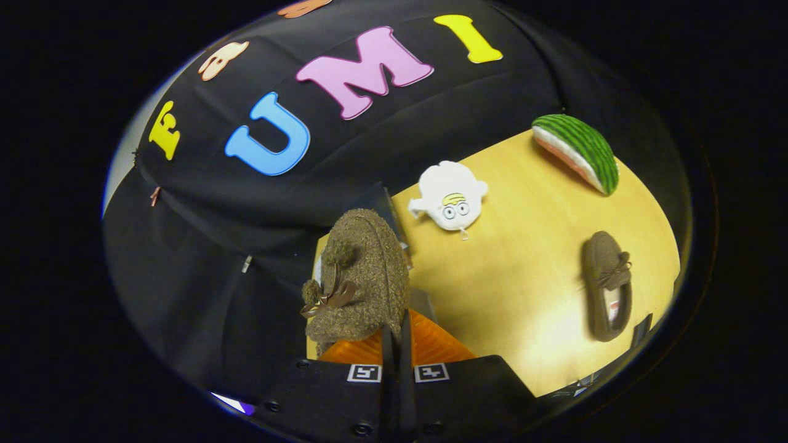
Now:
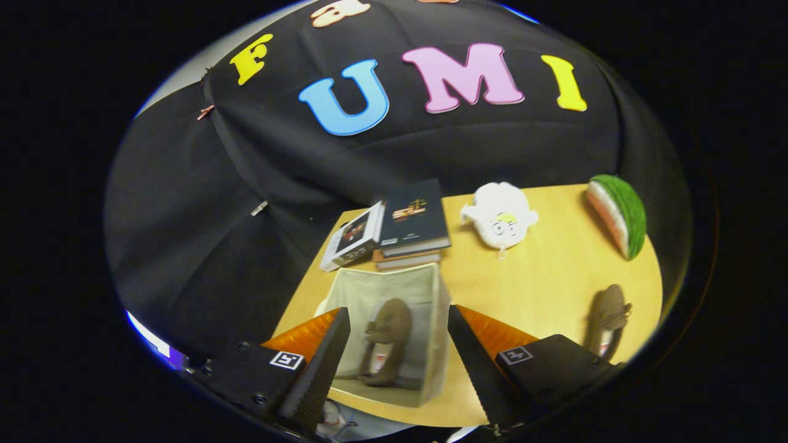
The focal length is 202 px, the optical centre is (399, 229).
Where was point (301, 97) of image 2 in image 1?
[228, 152]
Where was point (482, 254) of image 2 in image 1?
[447, 239]
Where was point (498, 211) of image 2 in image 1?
[444, 195]
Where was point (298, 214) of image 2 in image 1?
[282, 254]
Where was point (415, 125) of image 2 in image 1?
[341, 138]
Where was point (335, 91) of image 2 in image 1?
[254, 135]
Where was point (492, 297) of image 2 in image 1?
[472, 279]
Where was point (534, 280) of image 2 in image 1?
[508, 250]
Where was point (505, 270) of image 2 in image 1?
[473, 249]
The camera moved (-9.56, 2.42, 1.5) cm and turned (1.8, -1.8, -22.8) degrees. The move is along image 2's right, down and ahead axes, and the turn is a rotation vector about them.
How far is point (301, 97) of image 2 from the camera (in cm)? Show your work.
Same point in image 1: (228, 152)
Lens distortion: too large to triangulate
Depth ≈ 55.2 cm
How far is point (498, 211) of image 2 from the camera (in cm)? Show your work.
Same point in image 1: (444, 195)
Lens distortion: too large to triangulate
Depth ≈ 44.0 cm
